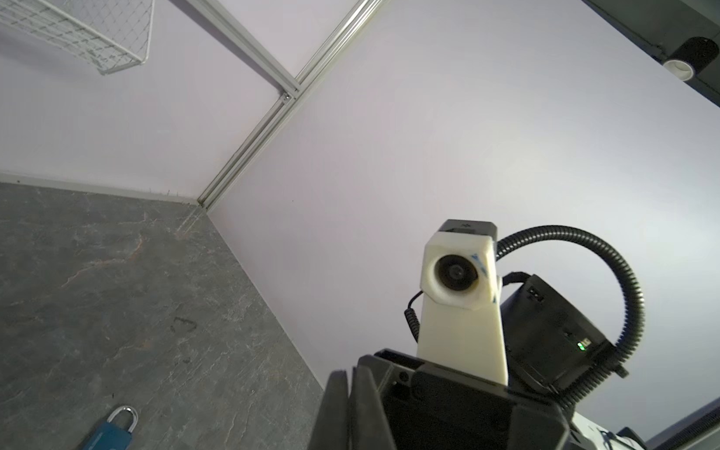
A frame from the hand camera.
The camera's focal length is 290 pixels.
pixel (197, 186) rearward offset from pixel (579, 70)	15 cm.
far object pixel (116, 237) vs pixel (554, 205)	Pixel (554, 205).
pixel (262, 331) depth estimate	64 cm.
